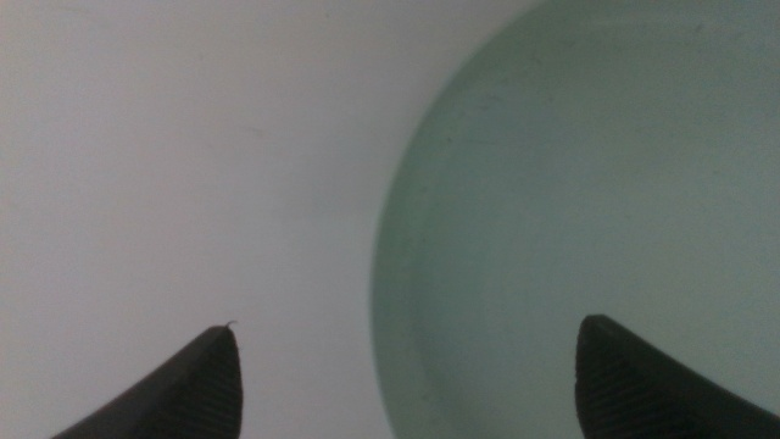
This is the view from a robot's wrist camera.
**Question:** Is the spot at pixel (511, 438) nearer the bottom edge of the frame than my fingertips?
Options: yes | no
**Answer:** yes

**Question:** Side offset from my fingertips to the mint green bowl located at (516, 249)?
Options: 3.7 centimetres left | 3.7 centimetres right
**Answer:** 3.7 centimetres right

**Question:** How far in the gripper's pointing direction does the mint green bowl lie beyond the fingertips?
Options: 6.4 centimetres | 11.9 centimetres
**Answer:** 6.4 centimetres

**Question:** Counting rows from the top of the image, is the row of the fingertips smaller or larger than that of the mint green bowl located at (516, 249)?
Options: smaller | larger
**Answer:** larger

